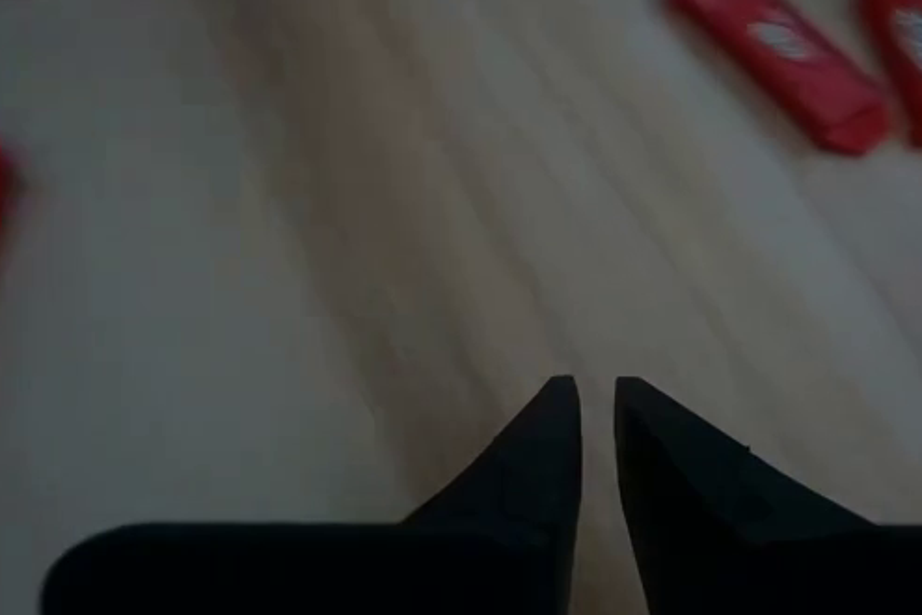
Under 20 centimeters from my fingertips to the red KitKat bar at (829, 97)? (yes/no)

Yes

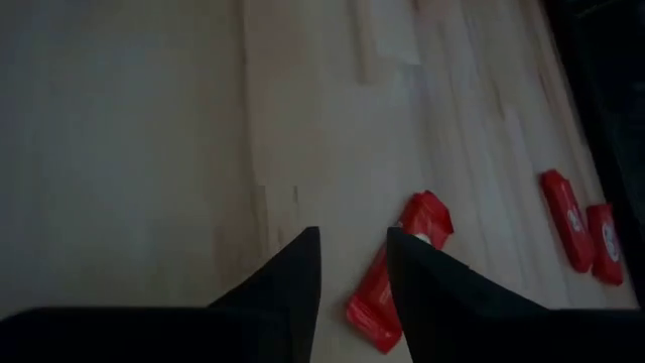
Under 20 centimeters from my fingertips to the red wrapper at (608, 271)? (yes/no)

No

